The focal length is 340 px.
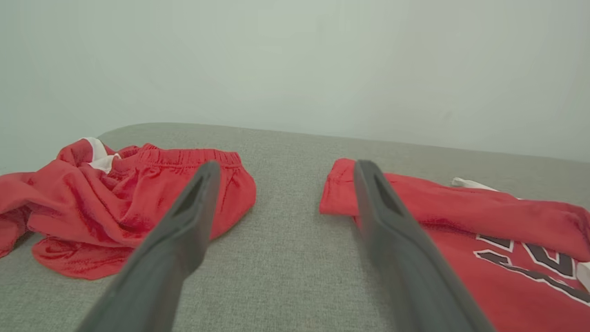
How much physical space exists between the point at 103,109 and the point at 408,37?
0.612 m

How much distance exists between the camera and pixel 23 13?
0.579 metres

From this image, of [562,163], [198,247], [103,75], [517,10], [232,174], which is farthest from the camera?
[103,75]

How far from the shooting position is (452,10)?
0.570m

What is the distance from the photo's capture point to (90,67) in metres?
0.625

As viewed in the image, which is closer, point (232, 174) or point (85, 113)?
point (232, 174)

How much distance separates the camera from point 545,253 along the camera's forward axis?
280mm

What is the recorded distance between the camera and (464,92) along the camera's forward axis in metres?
0.635

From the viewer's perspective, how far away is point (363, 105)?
25.63 inches

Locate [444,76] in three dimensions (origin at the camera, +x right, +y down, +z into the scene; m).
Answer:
(0.278, -0.167, 0.621)

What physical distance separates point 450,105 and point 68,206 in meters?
0.638

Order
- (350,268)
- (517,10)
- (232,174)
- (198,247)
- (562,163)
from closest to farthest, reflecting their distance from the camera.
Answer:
1. (198,247)
2. (350,268)
3. (232,174)
4. (562,163)
5. (517,10)

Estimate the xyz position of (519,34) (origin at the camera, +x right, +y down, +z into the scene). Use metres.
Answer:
(0.397, -0.232, 0.585)

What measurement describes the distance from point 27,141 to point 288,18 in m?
0.628

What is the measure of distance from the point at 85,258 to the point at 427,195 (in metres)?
0.293

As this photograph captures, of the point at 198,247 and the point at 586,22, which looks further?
the point at 586,22

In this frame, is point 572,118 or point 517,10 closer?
point 517,10

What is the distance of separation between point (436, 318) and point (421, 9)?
0.620m

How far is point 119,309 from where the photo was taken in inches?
2.39

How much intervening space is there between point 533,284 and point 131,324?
0.266 m

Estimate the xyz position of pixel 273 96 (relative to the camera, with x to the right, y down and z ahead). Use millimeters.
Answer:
(-42, -136, 645)

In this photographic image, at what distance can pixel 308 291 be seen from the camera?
25.8cm

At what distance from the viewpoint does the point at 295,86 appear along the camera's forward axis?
0.636 m
